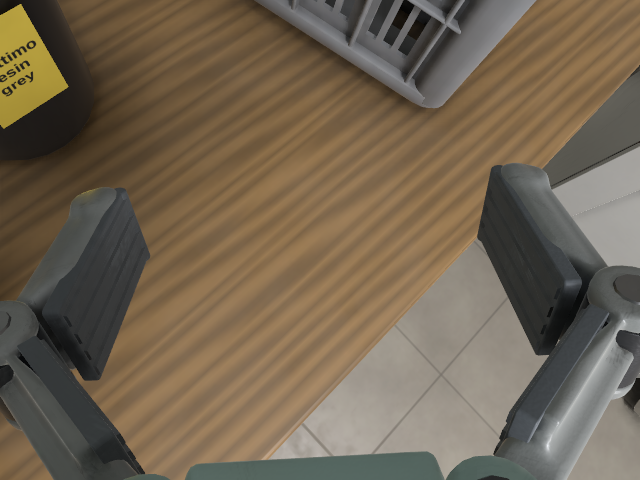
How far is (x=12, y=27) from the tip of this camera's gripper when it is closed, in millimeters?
149

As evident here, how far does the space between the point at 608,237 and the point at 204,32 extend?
91.3 cm

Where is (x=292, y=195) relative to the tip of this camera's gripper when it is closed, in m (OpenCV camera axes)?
(-0.015, -0.020, 0.167)

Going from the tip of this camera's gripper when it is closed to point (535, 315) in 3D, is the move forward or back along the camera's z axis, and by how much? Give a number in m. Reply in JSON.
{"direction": "back", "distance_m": 0.029}

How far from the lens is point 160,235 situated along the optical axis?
282 millimetres

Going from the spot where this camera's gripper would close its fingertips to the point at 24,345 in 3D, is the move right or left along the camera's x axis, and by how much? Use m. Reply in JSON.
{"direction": "left", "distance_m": 0.052}

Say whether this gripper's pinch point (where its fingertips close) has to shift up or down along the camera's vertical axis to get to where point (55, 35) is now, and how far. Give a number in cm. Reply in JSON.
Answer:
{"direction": "up", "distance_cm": 8.6}

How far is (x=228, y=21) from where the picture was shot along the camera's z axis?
322 millimetres

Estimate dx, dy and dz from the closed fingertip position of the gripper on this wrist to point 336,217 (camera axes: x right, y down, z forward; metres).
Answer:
(0.013, -0.006, 0.170)

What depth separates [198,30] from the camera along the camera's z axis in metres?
0.32

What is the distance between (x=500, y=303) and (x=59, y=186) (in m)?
1.22

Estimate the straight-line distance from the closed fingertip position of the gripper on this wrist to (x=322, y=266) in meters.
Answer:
0.16

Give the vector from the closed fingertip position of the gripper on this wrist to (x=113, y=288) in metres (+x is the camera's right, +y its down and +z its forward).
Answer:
(-0.048, 0.020, -0.018)

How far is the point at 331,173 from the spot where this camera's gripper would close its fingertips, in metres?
0.18

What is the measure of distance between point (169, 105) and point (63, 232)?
206 millimetres

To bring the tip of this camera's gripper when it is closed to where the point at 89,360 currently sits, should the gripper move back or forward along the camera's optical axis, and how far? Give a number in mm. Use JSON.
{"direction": "back", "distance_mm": 30}

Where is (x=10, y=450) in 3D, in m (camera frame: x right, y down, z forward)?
(-0.156, 0.106, 0.244)

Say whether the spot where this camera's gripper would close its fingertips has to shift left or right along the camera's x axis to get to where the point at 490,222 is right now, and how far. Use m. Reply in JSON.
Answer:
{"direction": "right", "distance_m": 0.049}

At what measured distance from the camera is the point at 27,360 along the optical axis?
86 mm

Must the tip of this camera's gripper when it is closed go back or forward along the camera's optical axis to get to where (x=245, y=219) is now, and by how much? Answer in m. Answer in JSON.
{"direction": "forward", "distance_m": 0.158}
